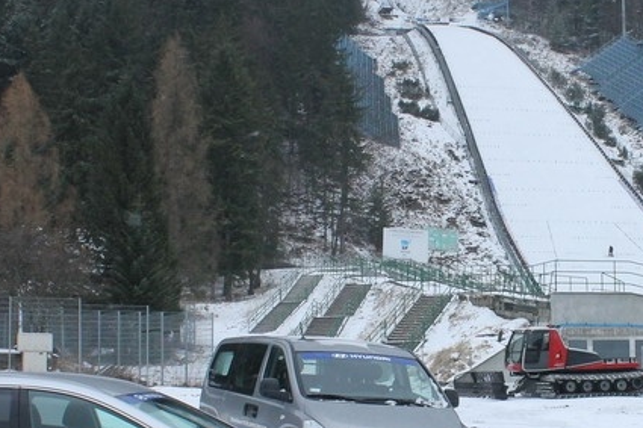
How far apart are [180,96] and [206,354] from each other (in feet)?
69.8

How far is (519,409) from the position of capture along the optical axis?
95.8 ft

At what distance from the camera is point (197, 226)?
54.9 m

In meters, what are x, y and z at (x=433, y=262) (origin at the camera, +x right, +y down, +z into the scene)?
(5.45, 2.35, 62.48)

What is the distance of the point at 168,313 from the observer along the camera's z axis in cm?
3925

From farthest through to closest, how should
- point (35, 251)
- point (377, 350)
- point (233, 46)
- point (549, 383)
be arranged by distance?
1. point (233, 46)
2. point (35, 251)
3. point (549, 383)
4. point (377, 350)

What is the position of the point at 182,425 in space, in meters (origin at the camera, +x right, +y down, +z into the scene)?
(-1.04, 1.59, 9.67)

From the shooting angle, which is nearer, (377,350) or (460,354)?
(377,350)

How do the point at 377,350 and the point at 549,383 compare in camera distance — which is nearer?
the point at 377,350

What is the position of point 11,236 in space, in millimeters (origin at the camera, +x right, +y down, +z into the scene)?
(-10568, 831, 45560)

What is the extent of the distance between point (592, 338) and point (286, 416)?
32221 mm

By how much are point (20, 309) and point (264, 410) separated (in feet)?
78.1

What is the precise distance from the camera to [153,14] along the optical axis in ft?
258

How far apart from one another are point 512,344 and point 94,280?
15.4 m

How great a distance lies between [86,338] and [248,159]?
24.4m

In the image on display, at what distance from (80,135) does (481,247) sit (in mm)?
22154

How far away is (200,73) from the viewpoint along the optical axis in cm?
6538

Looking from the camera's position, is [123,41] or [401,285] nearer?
[401,285]

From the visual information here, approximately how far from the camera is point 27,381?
970 centimetres

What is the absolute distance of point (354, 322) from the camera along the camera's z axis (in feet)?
161

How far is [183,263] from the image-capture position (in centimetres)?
5389

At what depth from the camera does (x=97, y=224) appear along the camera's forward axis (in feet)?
153

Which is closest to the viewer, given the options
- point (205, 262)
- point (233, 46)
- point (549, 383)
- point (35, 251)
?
point (549, 383)
